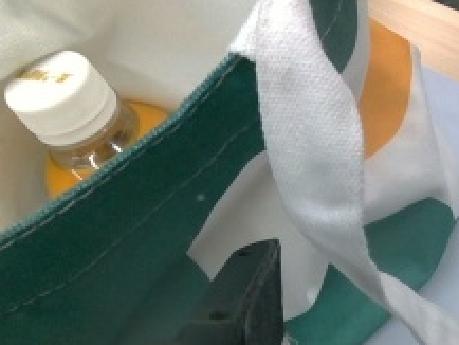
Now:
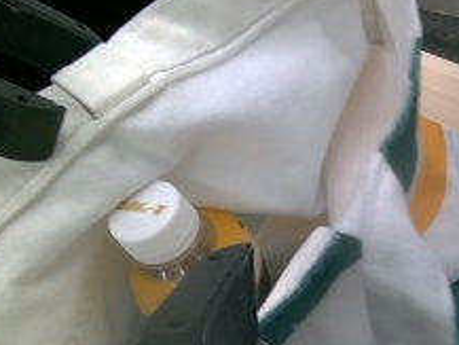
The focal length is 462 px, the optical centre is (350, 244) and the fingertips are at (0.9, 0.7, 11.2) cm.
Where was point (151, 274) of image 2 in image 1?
[62, 160]
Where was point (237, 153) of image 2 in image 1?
[166, 32]
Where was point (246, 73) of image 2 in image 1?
out of view
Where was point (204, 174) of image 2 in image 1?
[128, 57]
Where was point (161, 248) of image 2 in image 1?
[67, 125]
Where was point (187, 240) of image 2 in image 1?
[98, 119]
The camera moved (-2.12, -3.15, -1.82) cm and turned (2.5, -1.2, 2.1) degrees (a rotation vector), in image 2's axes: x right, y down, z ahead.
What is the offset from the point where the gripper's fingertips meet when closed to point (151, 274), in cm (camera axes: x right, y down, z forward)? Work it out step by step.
In image 1: (62, 160)
Lens distortion: small
Without the rotation = (62, 160) rotated by (-2.5, 1.2, -2.1) degrees = (75, 192)
Disparity in y = 192 - 274 = -82 px
Pixels from centre = 192 - 244 = -52 px
Depth = (focal length * move down - pixels from centre * move ahead) / disparity = (462 * (-3.15) - (-52) * (-1.82)) / (-82) = (-1455.3 - 94.64) / (-82) = -1549.94 / (-82) = 18.9 cm
Right of the camera = (x - centre x) * depth / focal length = (151 - 350) * 18.9 / 462 = -8.1 cm
Down from the camera = (y - centre y) * depth / focal length = (274 - 244) * 18.9 / 462 = 1.2 cm
Offset = (right, down, depth) - fingertips = (-8.1, 1.2, 18.9) - (0.9, 0.7, 11.2) = (-9.0, 0.5, 7.7) cm
If I closed now, would that point be between the fingertips? no
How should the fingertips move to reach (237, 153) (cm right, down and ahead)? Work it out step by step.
In image 1: (166, 32)
Lens distortion: small
Without the rotation = (166, 32) rotated by (-2.5, 1.2, -2.1) degrees = (173, 64)
Disparity in y = 64 - 153 = -89 px
Pixels from centre = 64 - 244 = -180 px
Depth = (focal length * move down - pixels from centre * move ahead) / disparity = (462 * (-3.15) - (-180) * (-1.82)) / (-89) = (-1455.3 - 327.6) / (-89) = -1782.9 / (-89) = 20.0 cm
Right of the camera = (x - centre x) * depth / focal length = (237 - 350) * 20.0 / 462 = -4.9 cm
Down from the camera = (y - centre y) * depth / focal length = (153 - 244) * 20.0 / 462 = -3.9 cm
Offset = (right, down, depth) - fingertips = (-4.9, -3.9, 20.0) - (0.9, 0.7, 11.2) = (-5.8, -4.6, 8.8) cm
If I closed now, would that point be between the fingertips? no
